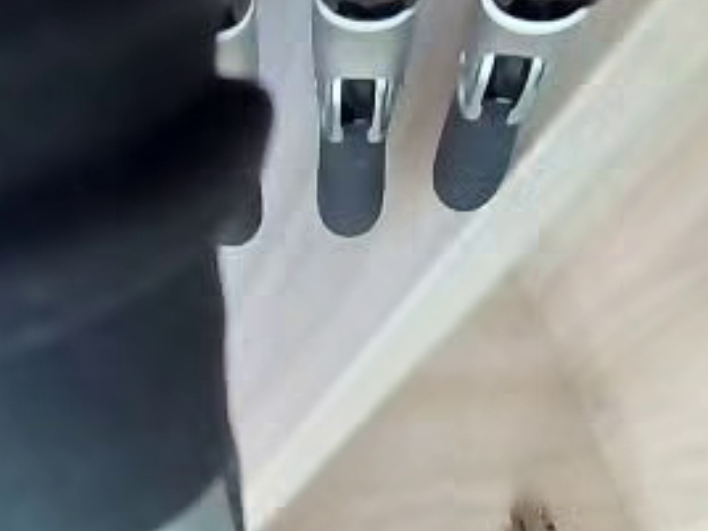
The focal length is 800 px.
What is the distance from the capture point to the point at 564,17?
0.122 metres

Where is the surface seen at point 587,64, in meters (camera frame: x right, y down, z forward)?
(0.035, -0.029, 0.134)

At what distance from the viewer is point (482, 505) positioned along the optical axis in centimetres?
52.4

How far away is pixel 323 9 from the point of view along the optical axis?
13.4cm

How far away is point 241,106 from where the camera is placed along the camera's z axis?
58 mm

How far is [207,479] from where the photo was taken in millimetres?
58

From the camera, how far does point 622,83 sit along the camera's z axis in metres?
0.140

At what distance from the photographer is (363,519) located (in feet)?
1.547

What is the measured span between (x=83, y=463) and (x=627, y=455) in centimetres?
56.9

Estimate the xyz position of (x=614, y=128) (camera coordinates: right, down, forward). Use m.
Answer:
(0.044, -0.022, 0.149)

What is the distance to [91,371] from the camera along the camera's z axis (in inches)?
1.90

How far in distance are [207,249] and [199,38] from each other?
13 mm

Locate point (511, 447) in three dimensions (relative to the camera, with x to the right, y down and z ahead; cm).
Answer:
(11.1, 13.0, 56.6)

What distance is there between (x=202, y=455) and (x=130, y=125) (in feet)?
0.078

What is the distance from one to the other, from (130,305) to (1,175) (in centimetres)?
1.1

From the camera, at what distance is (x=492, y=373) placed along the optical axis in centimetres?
59.4
